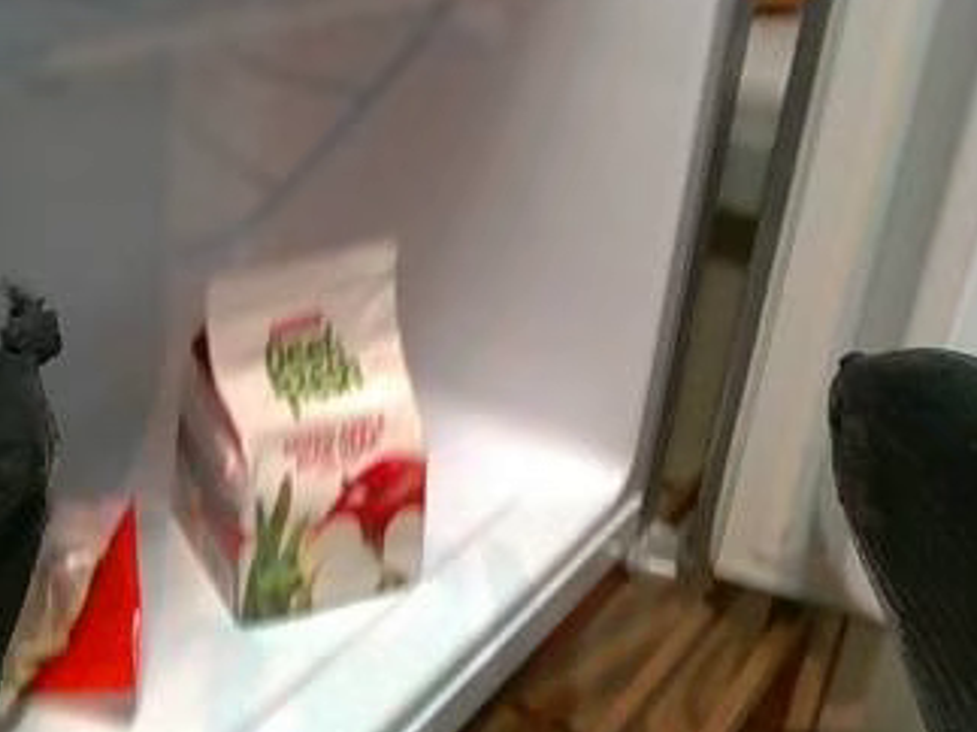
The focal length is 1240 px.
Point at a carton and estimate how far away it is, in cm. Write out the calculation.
Position in the image: (307, 428)
Opposite edges: (269, 268), (318, 610)
Apparent size = sqrt((318 - 269)^2 + (610 - 268)^2) = 345 px
Real size ≈ 11.5 cm
Depth = focal length * real size / apparent size = 1240 * 11.5 / 345 = 41.3 cm
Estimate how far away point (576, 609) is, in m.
0.483
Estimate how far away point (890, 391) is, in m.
0.092
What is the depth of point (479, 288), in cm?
52.6
